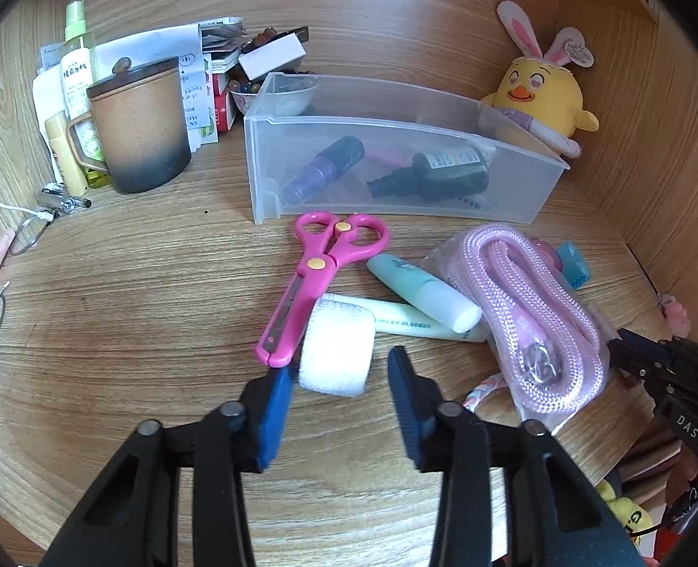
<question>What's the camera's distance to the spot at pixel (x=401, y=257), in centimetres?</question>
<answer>18.7 cm</answer>
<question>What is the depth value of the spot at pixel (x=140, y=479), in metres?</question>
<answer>0.042 m</answer>
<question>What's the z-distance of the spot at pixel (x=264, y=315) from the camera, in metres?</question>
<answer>0.147 m</answer>
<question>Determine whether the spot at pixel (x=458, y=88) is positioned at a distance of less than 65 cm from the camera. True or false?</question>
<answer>True</answer>
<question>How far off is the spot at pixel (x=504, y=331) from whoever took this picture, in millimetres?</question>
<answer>115 mm</answer>
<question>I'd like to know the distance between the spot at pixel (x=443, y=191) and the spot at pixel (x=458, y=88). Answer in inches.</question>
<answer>12.8 in</answer>
